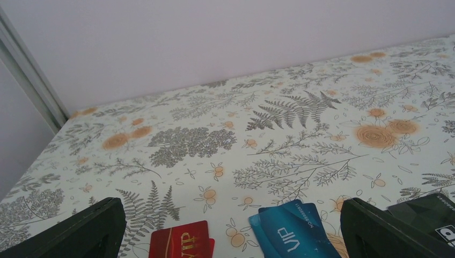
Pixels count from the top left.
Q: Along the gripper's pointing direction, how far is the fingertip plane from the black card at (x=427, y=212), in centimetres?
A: 8 cm
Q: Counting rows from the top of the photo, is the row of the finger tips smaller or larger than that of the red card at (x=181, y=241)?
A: Smaller
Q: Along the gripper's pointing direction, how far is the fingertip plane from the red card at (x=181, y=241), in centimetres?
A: 7 cm
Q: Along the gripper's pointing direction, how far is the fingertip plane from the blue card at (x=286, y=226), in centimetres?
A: 8 cm
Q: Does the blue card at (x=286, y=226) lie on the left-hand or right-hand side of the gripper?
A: Right
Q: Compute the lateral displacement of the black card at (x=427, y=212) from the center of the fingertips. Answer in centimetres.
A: Right by 17 cm
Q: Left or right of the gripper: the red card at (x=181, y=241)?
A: Left
